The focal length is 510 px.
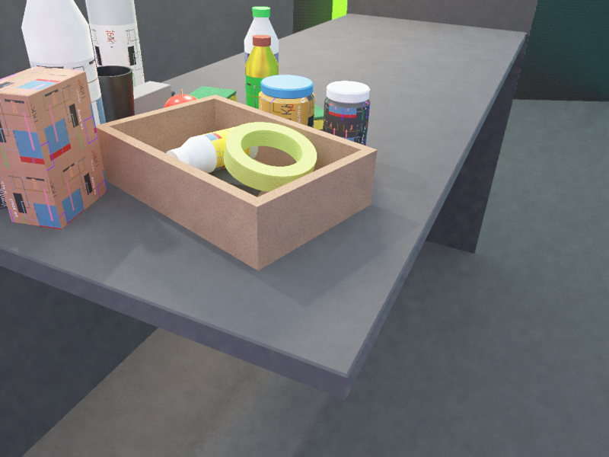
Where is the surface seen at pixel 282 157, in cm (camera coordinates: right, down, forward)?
(-3.0, -9.9, 71.0)

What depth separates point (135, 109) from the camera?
841 millimetres

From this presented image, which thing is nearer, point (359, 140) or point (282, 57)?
point (359, 140)

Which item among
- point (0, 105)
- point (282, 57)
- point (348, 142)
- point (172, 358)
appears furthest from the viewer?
point (172, 358)

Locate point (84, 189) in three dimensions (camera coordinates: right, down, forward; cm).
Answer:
(-26.3, -4.7, 60.9)

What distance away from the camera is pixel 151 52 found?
4.578ft

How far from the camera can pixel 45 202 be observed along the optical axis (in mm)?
560

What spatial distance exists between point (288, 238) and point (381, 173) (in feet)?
0.816

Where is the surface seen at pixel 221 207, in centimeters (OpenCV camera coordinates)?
(-8.6, -2.2, 52.4)

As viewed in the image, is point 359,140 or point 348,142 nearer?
point 348,142

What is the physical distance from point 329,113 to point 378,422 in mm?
1055

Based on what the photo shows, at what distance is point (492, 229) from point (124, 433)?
1.797 meters

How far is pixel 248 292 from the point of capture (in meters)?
0.492

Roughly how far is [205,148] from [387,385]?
1.185 meters

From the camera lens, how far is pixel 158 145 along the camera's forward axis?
0.719m

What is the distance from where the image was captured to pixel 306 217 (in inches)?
21.74

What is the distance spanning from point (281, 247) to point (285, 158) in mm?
207

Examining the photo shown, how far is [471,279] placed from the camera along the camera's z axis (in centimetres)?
206.2

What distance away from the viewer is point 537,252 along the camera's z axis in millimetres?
2247

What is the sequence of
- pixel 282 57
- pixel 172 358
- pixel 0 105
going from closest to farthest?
pixel 0 105 → pixel 282 57 → pixel 172 358

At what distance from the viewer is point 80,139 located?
1.925ft

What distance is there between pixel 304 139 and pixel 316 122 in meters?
0.230

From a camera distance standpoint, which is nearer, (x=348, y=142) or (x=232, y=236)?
(x=232, y=236)
